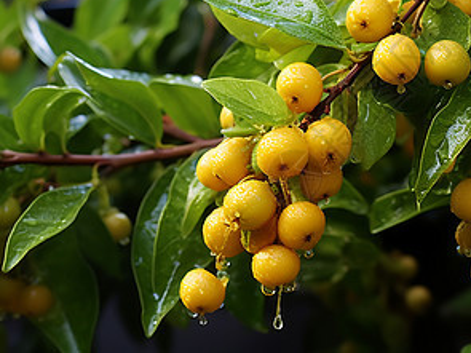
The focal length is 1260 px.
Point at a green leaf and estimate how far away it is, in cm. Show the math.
Position in the image: (165, 243)
Endpoints: (150, 336), (176, 166)
Size in pixels = sqrt((176 - 150)^2 + (336 - 166)^2) = 172 px
Real size: about 5.5 cm
Distance from the camera = focal length * real size / size in pixels = 1260 * 5.5 / 172 = 40.3 cm
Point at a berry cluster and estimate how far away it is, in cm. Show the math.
Position in the image: (270, 194)
Endpoints: (209, 312), (321, 79)
Size in pixels = sqrt((321 - 209)^2 + (312 - 79)^2) = 259 px
Real size: about 6.9 cm
Distance from the camera = focal length * real size / size in pixels = 1260 * 6.9 / 259 = 33.6 cm
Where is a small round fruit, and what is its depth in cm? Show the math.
Position in the image: (328, 144)
Endpoints: (324, 171), (331, 117)
Size in pixels = sqrt((331 - 324)^2 + (171 - 117)^2) = 54 px
Real size: about 1.4 cm
Distance from the camera = focal length * real size / size in pixels = 1260 * 1.4 / 54 = 32.7 cm
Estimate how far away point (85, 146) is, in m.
0.47
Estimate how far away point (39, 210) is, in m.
0.40
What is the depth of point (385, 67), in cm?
33.6
